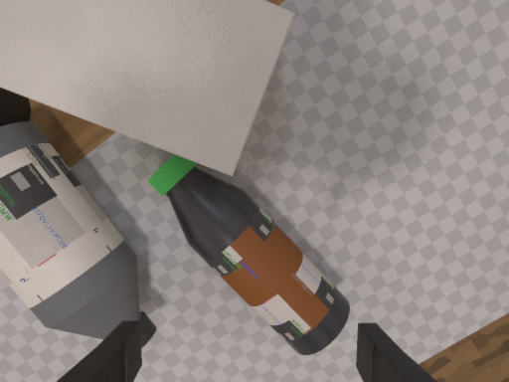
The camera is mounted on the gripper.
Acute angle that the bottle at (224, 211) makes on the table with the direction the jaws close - 47°
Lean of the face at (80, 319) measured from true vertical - 57°
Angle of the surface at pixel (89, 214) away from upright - 10°
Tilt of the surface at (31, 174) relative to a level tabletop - 53°
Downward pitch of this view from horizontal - 79°
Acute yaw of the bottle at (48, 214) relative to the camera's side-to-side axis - 56°
